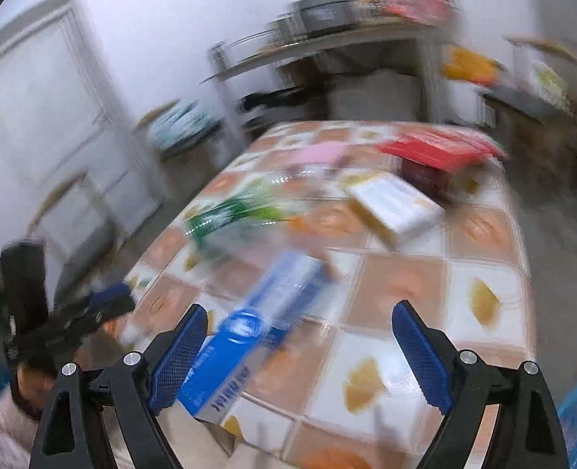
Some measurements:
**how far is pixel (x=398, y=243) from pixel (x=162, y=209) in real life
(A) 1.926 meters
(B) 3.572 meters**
A

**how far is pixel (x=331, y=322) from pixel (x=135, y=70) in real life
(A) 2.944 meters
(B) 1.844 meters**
B

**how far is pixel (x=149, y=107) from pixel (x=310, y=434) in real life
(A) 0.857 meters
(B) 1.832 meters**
B

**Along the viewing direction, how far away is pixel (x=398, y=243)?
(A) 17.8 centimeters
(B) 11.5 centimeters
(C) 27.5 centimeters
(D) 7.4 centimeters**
C

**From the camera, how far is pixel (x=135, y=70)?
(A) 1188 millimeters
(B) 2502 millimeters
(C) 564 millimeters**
A

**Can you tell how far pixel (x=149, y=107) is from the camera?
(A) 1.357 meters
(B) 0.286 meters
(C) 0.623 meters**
A

